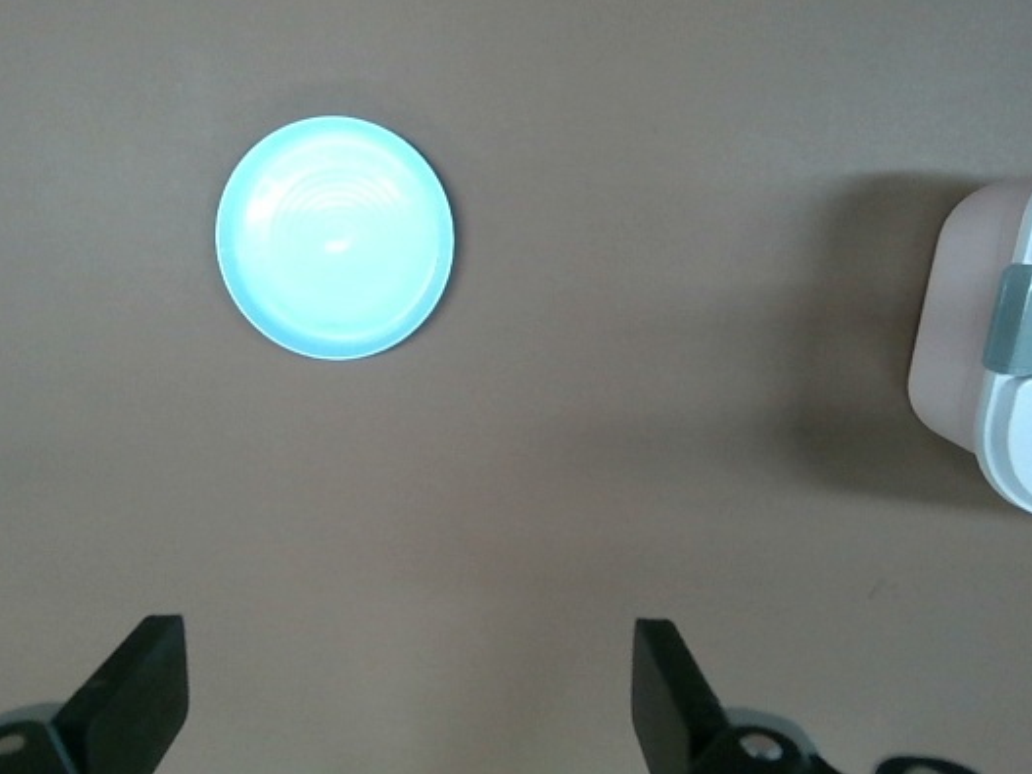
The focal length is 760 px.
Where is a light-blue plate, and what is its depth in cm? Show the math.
Location: (335, 230)
Endpoints: (249, 152), (420, 324)
Apparent size = sqrt((420 - 249)^2 + (324 - 152)^2) = 243 px
Actual size ≈ 18.4 cm
Distance = focal length * actual size / apparent size = 760 * 18.4 / 243 = 57.5 cm
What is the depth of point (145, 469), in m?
0.64
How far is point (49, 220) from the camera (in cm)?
60.6
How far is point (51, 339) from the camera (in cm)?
62.4
